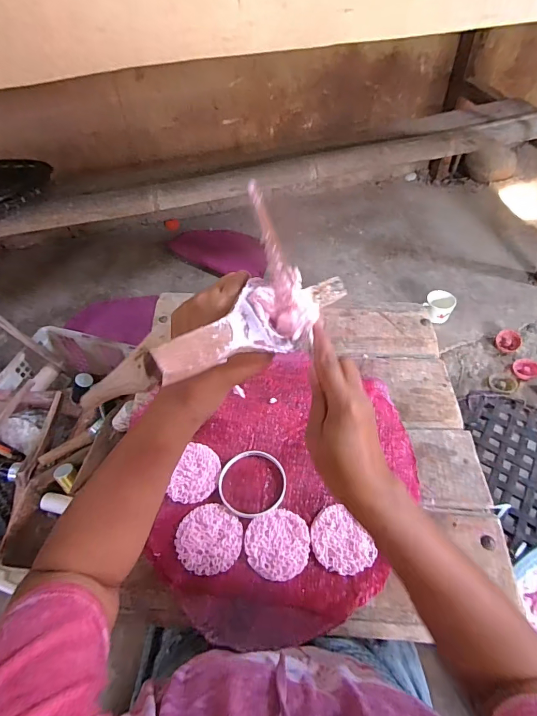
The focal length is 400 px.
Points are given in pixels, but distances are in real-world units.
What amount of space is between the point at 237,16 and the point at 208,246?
0.800m

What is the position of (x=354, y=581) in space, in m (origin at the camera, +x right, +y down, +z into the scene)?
(0.101, 0.263, 0.463)

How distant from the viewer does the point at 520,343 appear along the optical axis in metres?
1.054

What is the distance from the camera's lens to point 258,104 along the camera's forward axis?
126.8 cm

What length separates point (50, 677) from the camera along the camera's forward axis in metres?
0.241

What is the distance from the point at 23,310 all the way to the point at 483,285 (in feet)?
4.649

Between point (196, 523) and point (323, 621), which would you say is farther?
point (196, 523)

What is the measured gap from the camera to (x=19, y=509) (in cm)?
70.6

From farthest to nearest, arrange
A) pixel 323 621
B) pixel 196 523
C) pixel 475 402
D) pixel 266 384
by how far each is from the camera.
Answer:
1. pixel 475 402
2. pixel 266 384
3. pixel 196 523
4. pixel 323 621

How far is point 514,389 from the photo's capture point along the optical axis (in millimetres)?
991

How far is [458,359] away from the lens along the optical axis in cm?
107.2

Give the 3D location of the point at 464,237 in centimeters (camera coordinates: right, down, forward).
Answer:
(70.2, -43.0, 140.9)

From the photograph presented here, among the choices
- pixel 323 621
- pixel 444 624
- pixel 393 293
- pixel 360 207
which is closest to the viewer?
pixel 444 624

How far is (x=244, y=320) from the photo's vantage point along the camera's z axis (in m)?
0.321

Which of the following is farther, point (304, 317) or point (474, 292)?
point (474, 292)

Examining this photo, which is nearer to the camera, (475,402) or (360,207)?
(475,402)

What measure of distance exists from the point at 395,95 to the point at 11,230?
128.9 cm

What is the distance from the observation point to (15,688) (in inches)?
8.99

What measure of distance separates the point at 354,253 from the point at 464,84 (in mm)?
685

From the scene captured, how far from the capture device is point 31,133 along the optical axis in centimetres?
118.6

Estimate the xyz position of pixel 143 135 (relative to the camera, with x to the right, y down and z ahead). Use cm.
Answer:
(-39.5, -70.0, 126.0)

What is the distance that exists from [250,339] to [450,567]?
9.65 inches

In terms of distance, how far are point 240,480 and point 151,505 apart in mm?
183
